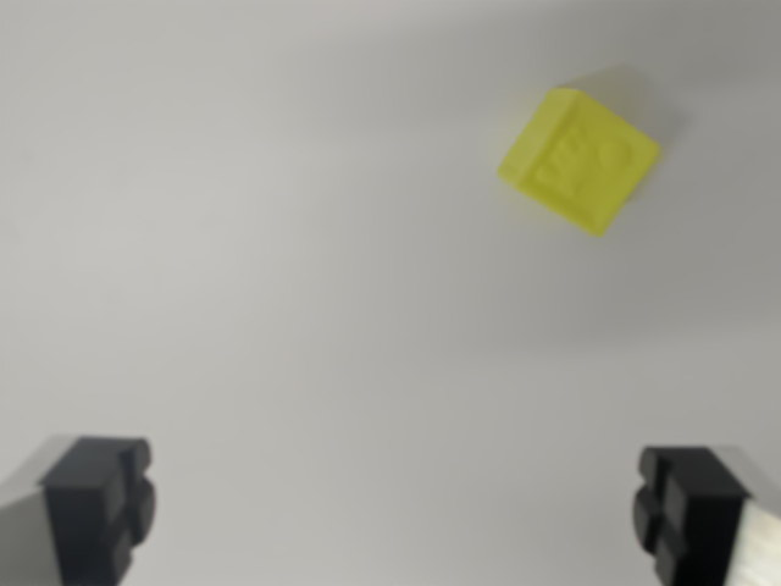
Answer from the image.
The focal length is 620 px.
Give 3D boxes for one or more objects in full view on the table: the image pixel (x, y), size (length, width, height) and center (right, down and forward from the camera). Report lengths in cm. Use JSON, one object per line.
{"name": "yellow cube", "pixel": [575, 156], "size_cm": [5.8, 5.3, 5.5], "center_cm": [9.5, -7.2, 33.0]}

